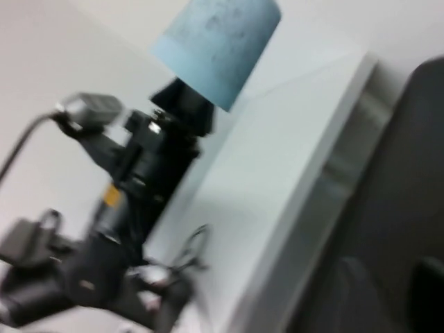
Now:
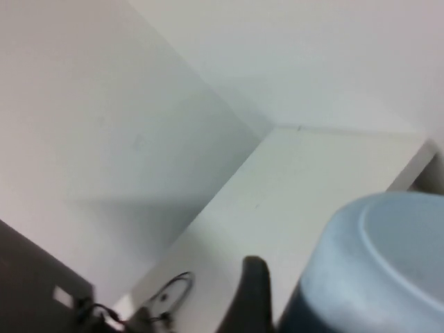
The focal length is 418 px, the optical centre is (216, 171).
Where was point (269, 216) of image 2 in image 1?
[263, 155]
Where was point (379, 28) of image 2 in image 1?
out of view
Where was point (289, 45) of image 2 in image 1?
out of view
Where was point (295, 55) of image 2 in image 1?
out of view
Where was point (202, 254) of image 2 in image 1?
[213, 208]
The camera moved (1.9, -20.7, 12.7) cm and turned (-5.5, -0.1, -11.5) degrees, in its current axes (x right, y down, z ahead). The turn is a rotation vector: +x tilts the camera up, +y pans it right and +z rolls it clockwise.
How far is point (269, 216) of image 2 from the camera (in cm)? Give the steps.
Match in image 1: (263, 155)
Lens distortion: small
Corrected for the turn = (263, 155) rotated by (5.5, 0.1, 11.5) degrees = (270, 125)
Disparity in y = 125 - 216 = -91 px
Pixels from centre = 125 - 171 = -46 px
Depth = (focal length * move down - pixels from centre * move ahead) / disparity = (418 * (-20.7) - (-46) * 12.7) / (-91) = (-8652.6 - (-584.2)) / (-91) = -8068.4 / (-91) = 88.7 cm
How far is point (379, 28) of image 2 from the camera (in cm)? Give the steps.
Match in image 1: out of view, so can't triangulate
Depth by eye ~ 51.1 cm
